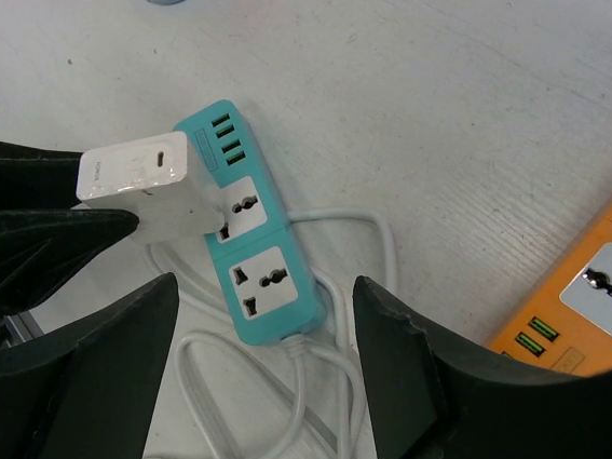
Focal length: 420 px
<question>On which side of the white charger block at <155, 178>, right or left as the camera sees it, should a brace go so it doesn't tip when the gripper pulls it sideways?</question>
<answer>Right.</answer>
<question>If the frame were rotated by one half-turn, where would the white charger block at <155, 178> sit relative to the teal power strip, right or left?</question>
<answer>Right.</answer>
